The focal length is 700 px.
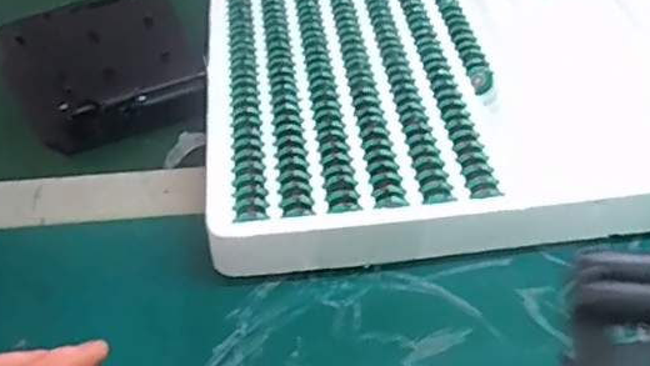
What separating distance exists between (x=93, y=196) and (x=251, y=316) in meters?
0.14

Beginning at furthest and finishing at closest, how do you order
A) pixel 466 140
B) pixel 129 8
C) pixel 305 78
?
1. pixel 129 8
2. pixel 305 78
3. pixel 466 140

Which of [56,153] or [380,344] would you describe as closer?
[380,344]

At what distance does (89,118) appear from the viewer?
1.536ft

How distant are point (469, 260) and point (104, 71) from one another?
0.990 feet

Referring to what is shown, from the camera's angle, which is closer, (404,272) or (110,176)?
(404,272)

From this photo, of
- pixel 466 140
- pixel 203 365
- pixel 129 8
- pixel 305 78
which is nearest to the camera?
pixel 203 365

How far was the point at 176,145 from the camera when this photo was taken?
44.8 cm

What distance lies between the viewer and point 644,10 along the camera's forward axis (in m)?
0.52

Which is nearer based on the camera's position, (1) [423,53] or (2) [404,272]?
(2) [404,272]

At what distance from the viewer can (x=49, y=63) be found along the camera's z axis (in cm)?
51.8

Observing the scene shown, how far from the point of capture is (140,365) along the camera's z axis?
344 mm

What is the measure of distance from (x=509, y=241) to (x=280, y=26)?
9.35 inches

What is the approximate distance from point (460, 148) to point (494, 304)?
0.307ft

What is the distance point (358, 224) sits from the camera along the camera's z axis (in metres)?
0.35

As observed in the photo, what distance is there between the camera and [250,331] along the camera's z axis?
0.35 meters

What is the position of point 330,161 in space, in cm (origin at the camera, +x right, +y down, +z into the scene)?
(0.3, -1.2, 39.6)

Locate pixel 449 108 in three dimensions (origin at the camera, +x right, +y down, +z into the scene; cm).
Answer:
(7.6, -4.6, 42.9)

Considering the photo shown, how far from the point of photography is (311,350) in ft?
1.13

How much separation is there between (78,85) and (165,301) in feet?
0.68

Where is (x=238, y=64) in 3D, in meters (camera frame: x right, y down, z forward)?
(-0.058, -0.079, 0.472)

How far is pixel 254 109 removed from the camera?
43.6 cm

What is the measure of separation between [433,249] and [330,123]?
0.11 m
